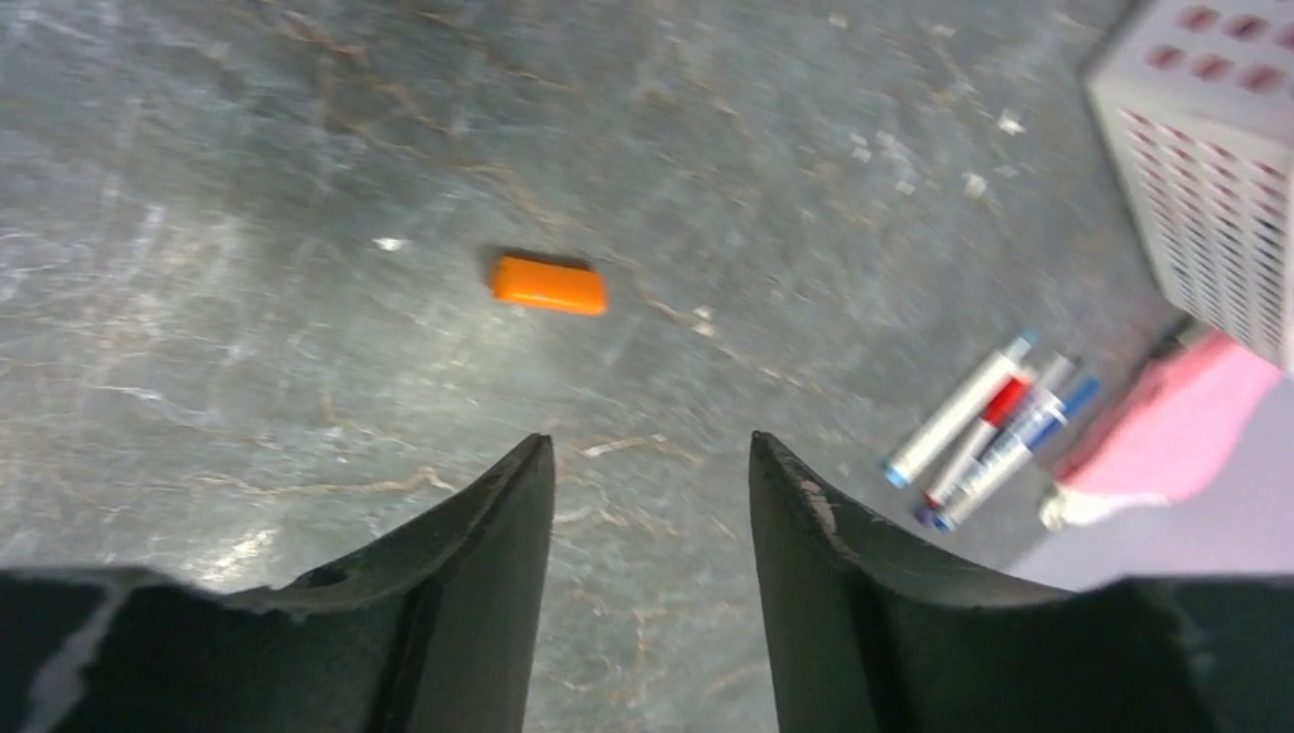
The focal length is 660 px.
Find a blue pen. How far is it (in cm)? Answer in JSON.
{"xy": [991, 474], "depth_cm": 43.8}
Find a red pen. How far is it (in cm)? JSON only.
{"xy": [1004, 403], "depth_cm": 38.2}
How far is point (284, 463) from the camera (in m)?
0.179
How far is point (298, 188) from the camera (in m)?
0.141
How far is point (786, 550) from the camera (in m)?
0.102
